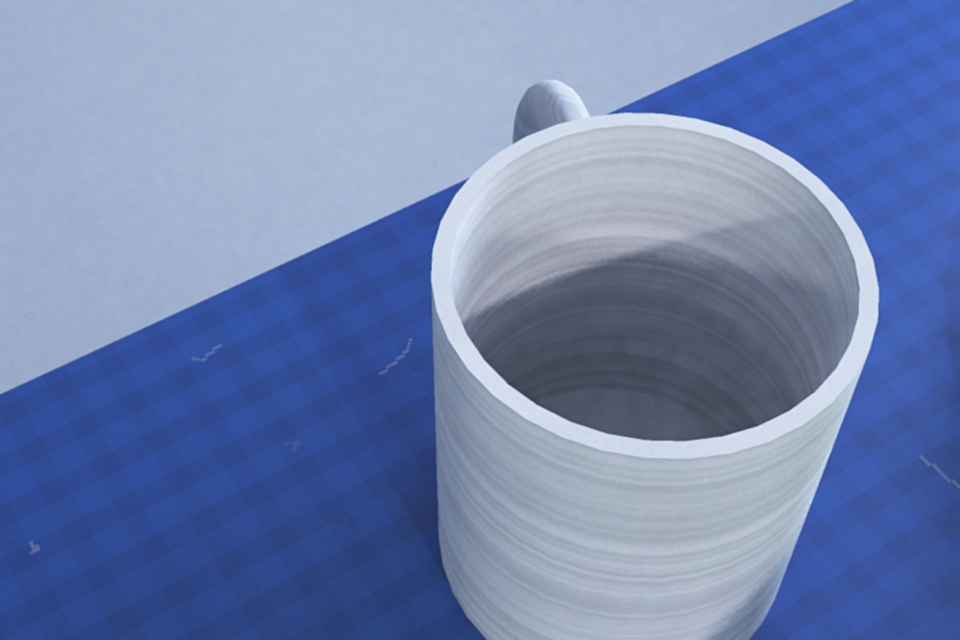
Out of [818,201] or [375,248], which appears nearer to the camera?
[818,201]

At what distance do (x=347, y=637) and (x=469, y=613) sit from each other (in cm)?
2.5

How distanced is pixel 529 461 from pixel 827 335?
64 mm

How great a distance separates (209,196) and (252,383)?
111.3 centimetres

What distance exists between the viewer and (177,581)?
0.29 metres

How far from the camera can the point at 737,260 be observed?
0.886ft

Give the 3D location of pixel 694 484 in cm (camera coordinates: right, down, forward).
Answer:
(3.3, 2.5, 21.6)

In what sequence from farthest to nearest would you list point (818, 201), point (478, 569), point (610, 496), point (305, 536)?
1. point (305, 536)
2. point (478, 569)
3. point (818, 201)
4. point (610, 496)

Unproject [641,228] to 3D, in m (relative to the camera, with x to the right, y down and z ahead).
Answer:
(0.031, -0.018, 0.274)

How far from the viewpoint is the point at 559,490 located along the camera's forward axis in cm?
22.4

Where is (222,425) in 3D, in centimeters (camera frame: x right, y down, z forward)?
(-5.7, 2.3, 31.5)

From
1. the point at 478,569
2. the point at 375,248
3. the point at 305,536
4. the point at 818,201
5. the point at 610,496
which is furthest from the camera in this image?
the point at 375,248

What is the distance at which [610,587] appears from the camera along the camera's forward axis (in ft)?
0.80

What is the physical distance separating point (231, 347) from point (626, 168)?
4.45 inches

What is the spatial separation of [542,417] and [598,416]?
10.0 cm

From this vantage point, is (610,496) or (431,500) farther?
(431,500)

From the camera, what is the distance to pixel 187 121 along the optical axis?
1.47m

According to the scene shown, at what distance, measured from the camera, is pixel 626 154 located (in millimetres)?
258

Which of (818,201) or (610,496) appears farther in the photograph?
(818,201)

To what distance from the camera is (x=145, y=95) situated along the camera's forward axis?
149.1 cm

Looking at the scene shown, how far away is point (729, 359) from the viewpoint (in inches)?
11.48

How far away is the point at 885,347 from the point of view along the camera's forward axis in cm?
32.9

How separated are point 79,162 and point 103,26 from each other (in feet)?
0.68
